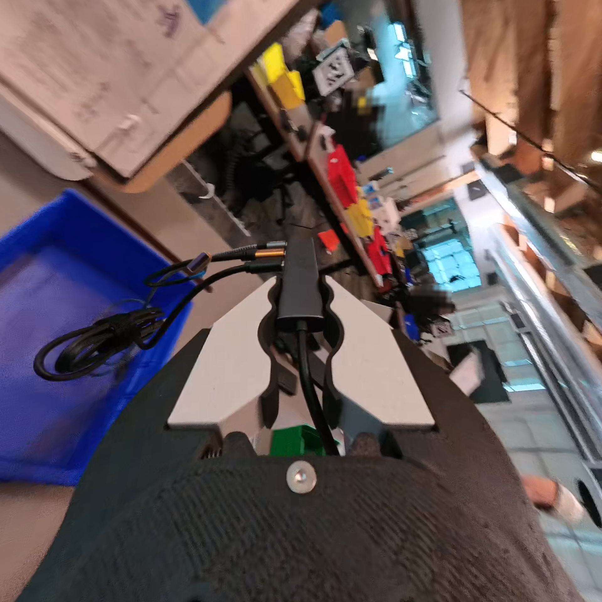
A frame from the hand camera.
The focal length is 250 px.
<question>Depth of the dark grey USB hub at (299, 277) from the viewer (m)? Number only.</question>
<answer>0.13</answer>
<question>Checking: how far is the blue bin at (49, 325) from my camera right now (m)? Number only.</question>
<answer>0.34</answer>
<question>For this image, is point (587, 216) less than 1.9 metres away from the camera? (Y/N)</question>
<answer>N</answer>
